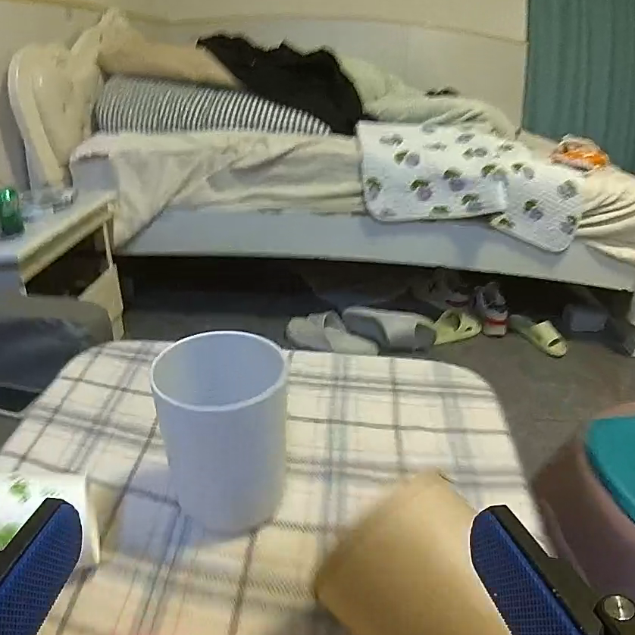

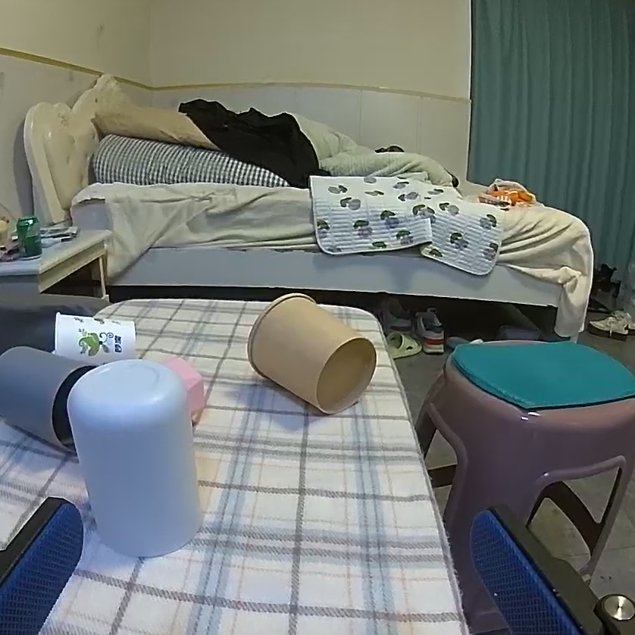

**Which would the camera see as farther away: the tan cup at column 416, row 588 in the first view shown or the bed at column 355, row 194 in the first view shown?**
The bed, it's more distant.

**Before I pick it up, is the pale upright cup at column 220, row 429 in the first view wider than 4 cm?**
Yep

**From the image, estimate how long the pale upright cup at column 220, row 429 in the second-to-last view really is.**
Somewhere around 12.2 cm.

